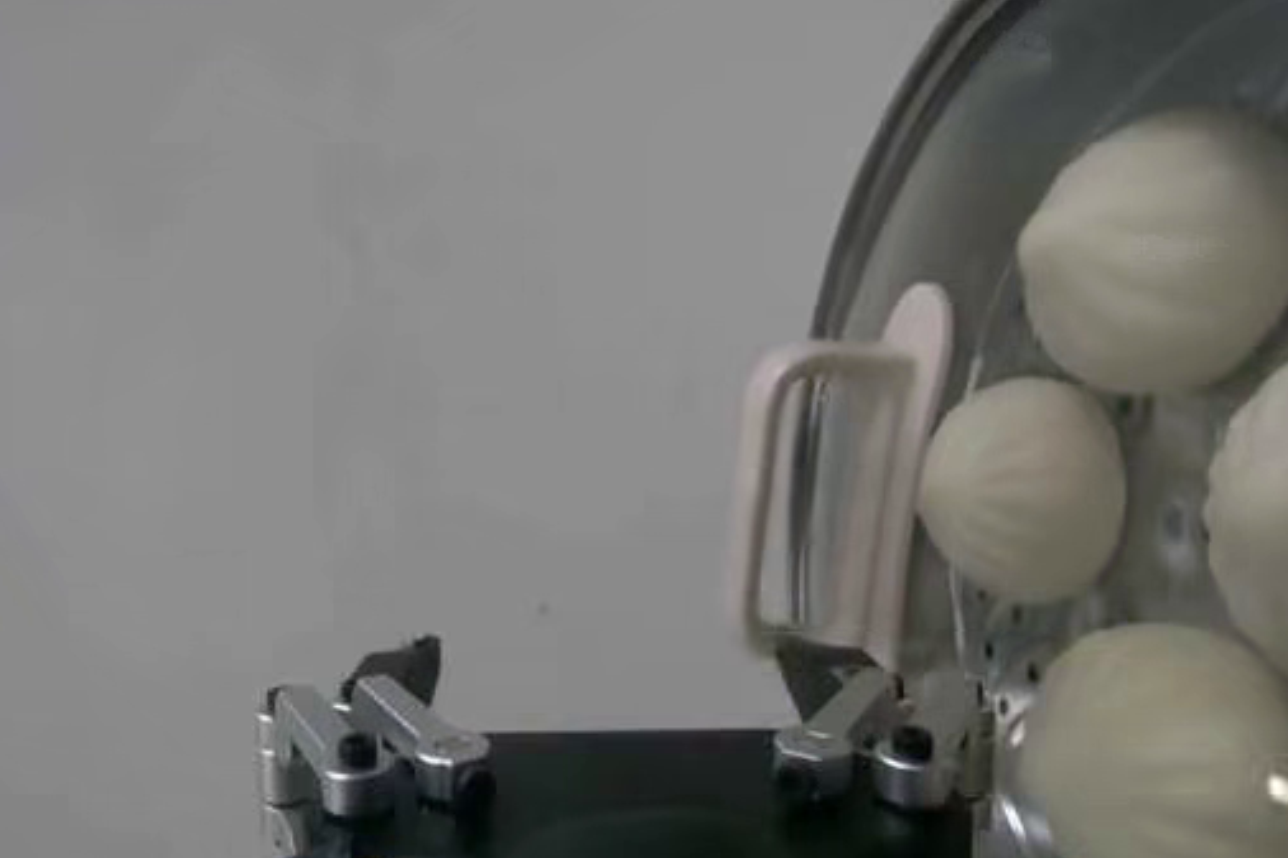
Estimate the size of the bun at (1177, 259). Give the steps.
Real size ≈ 6.6 cm
Opposite edges: (1057, 176), (1273, 325)
Size in the image = √((1273 - 1057)² + (325 - 176)²) = 262 px
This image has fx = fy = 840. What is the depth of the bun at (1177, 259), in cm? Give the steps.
Depth = focal length · real size / size in the image = 840 · 6.6 / 262 = 21.2 cm
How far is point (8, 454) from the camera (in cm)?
52.4
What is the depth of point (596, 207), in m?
0.539
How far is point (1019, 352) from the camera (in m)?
0.315
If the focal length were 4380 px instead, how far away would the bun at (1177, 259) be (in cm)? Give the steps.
Depth = focal length · real size / size in the image = 4380 · 6.6 / 262 = 110.3 cm
